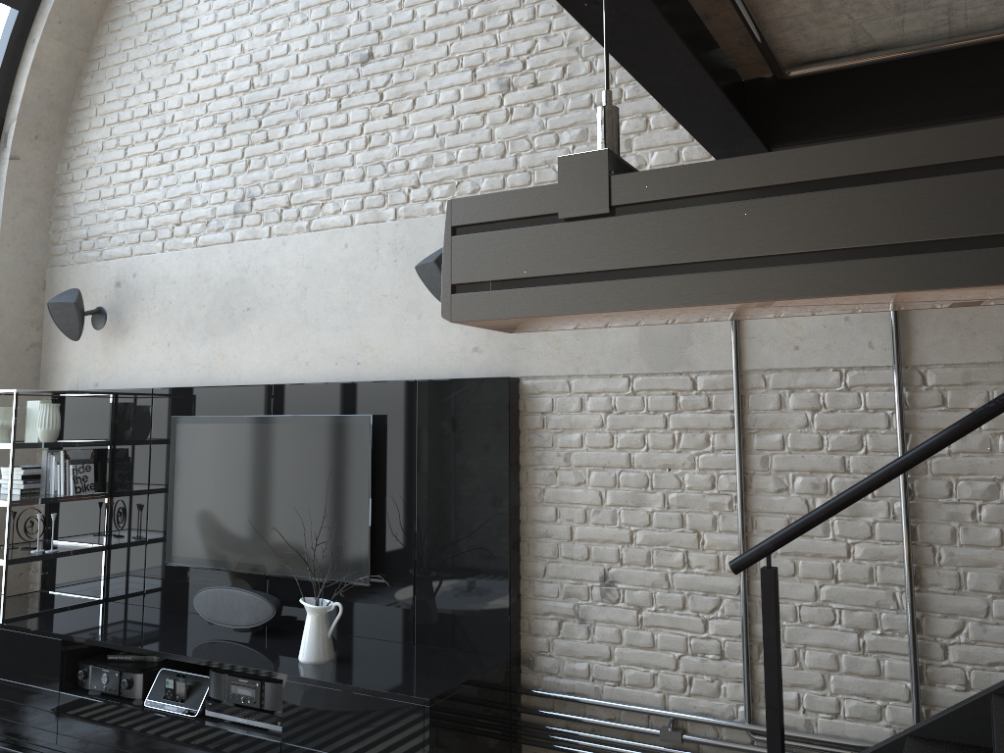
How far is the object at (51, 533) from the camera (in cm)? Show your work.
Edges: (52, 512), (50, 549)
Physical size ≈ 19.9 cm
Apparent size = √((52 - 50)² + (549 - 512)²) = 37 px
Focal length ≈ 870 px
Depth = focal length · physical size / apparent size = 870 · 19.9 / 37 = 467.9 cm
